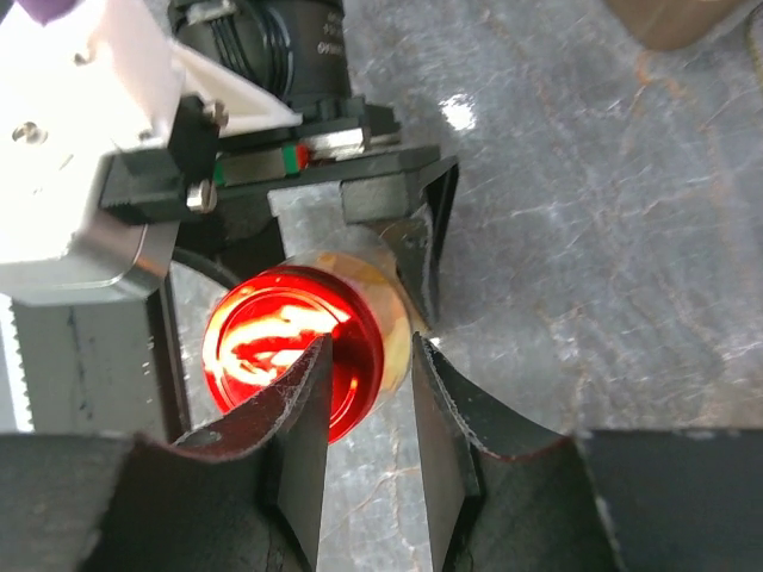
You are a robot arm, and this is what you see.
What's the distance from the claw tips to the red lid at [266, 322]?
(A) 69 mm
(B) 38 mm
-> B
